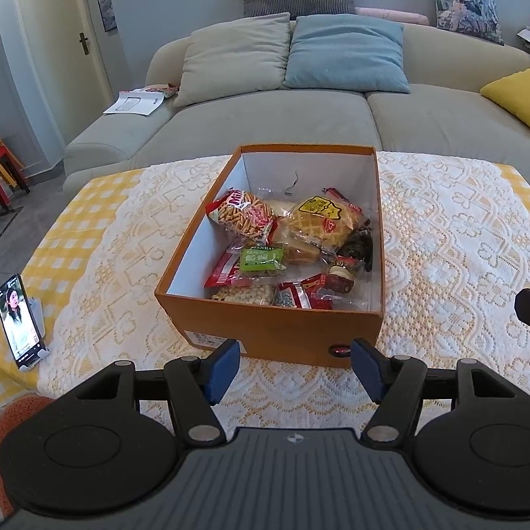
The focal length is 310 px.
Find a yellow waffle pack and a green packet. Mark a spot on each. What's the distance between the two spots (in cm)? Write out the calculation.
Yellow waffle pack: at (325, 220), depth ≈ 38.3 cm
Green packet: at (260, 257), depth ≈ 34.8 cm
Difference across the image ≈ 9.3 cm
Depth difference = 38.3 - 34.8 = 3.5 cm
Distance = √(difference across the image² + depth difference²) = √(9.3² + 3.5²) = 9.9 cm
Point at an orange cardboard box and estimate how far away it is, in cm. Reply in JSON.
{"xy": [276, 330], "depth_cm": 27.5}
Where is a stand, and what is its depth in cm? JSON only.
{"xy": [38, 319], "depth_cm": 38.7}
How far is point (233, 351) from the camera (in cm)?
12.5
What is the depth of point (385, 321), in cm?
35.6
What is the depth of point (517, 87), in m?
0.727
